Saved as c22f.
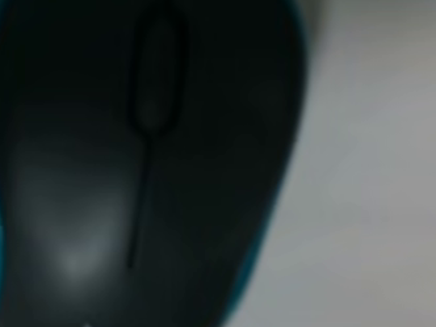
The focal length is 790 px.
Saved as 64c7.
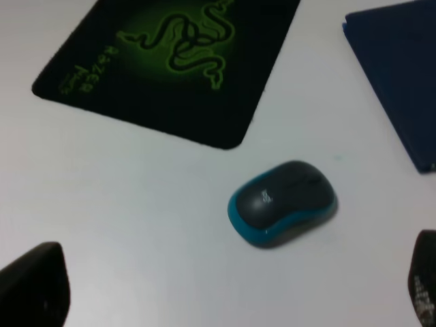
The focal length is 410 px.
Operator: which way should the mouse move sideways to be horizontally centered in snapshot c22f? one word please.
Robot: Right.
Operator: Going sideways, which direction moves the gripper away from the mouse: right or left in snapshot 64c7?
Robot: Left.
